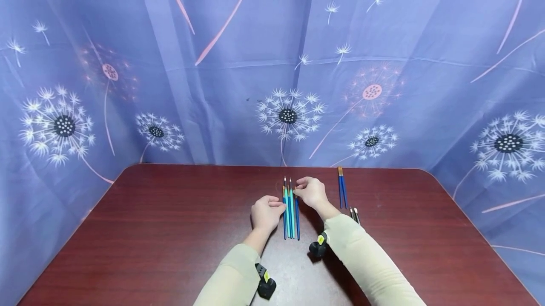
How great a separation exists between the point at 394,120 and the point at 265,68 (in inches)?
14.83

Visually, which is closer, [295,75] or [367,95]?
[295,75]

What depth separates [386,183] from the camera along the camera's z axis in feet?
2.06

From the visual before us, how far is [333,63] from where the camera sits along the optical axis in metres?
0.42

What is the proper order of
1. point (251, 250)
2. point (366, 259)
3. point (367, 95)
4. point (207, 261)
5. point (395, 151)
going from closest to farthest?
1. point (366, 259)
2. point (251, 250)
3. point (207, 261)
4. point (367, 95)
5. point (395, 151)

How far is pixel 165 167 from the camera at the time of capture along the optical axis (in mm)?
669

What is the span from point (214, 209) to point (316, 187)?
0.28 m

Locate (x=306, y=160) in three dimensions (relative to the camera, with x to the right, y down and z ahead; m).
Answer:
(0.120, 0.026, 0.657)

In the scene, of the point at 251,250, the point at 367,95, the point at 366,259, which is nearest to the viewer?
the point at 366,259

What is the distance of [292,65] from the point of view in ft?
1.40

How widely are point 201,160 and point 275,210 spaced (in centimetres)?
31.2

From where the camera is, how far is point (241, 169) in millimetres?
670

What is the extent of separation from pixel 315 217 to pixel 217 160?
0.36 m

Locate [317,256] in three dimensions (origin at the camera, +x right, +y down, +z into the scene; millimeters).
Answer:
(102, 245, 430)

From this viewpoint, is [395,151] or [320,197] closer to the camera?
[320,197]

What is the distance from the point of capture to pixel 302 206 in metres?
0.55

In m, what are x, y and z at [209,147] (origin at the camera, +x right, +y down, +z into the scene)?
(-0.181, -0.020, 0.614)

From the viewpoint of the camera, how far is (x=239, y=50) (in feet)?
1.34

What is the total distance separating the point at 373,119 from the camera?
536 millimetres

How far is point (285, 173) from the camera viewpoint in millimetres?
649

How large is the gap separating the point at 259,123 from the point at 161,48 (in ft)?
0.91

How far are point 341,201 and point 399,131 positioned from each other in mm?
276

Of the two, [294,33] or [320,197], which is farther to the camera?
[320,197]
